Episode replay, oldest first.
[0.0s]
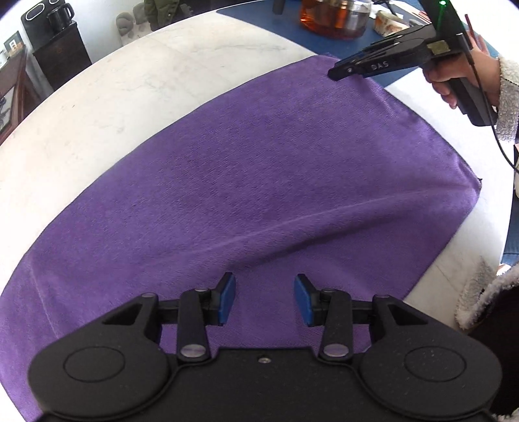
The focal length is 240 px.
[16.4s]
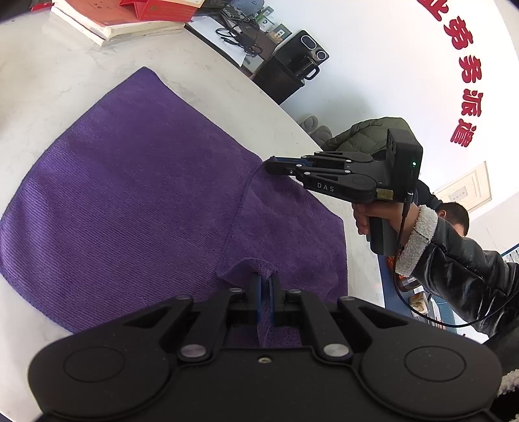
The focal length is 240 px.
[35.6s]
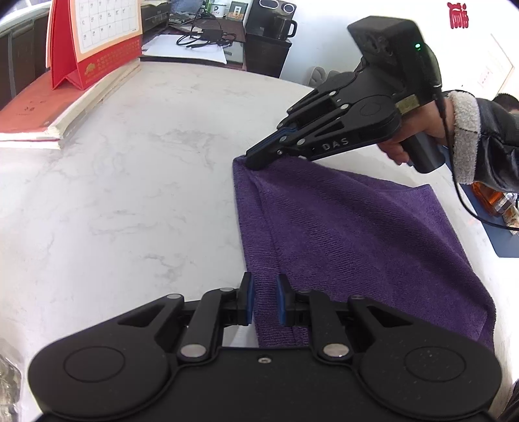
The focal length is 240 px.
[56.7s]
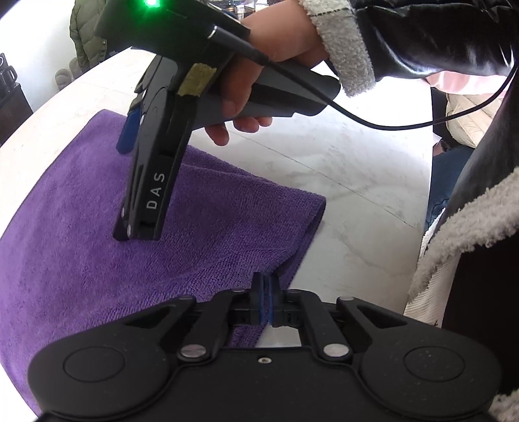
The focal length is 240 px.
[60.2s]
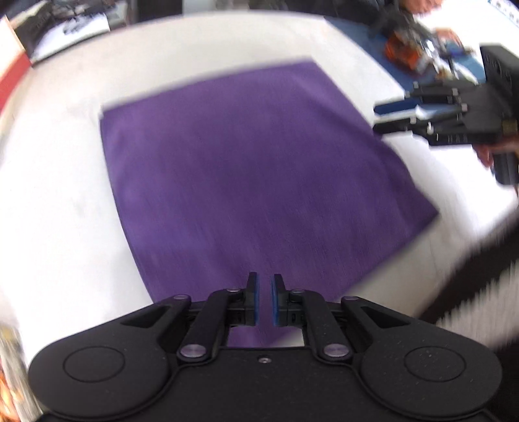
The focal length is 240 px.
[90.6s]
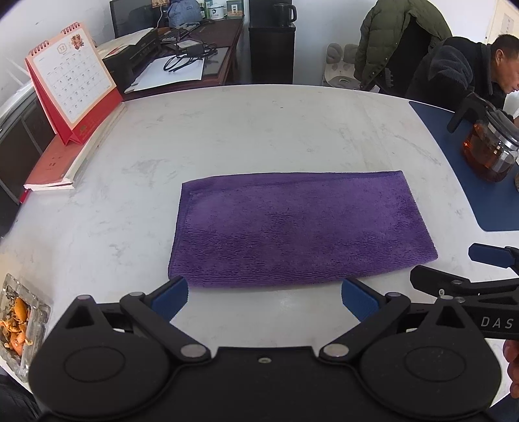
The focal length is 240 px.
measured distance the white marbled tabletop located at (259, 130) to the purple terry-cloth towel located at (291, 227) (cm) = 21.4
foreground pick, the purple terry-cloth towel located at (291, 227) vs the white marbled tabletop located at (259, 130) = purple terry-cloth towel
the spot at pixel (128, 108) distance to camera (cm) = 50.4
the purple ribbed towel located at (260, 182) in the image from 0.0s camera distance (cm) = 19.5
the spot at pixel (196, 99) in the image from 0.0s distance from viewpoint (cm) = 23.3
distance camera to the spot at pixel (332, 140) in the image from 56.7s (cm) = 25.2
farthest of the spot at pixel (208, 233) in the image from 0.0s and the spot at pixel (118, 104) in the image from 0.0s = spot at pixel (118, 104) in the image from 0.0s
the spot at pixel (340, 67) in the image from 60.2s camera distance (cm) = 37.5
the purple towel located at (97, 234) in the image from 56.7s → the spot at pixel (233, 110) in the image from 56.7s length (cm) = 15.2
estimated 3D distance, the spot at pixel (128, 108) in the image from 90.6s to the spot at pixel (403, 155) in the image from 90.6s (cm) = 64.5
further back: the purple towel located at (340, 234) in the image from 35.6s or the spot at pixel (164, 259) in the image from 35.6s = purple towel located at (340, 234) in the image from 35.6s
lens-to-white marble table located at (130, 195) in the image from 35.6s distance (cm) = 19.4
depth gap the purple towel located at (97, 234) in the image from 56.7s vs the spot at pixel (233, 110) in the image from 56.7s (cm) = 4.0
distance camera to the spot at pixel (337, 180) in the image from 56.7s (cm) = 22.3
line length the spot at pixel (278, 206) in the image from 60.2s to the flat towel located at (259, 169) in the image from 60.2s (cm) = 4.5
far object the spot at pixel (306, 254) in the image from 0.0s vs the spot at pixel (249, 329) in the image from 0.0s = spot at pixel (306, 254) in the image from 0.0s
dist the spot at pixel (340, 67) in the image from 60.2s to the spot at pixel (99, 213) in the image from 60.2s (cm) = 45.6
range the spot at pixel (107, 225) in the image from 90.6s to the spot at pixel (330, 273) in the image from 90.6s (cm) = 32.8
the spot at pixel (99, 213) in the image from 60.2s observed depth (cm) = 20.0
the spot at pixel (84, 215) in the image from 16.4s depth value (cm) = 14.6
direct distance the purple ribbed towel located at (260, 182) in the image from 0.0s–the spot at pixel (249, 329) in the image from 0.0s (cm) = 11.4
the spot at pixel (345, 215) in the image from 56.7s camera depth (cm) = 20.4
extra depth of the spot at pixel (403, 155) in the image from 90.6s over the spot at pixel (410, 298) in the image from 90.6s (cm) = 13.6
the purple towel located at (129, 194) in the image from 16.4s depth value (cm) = 18.4
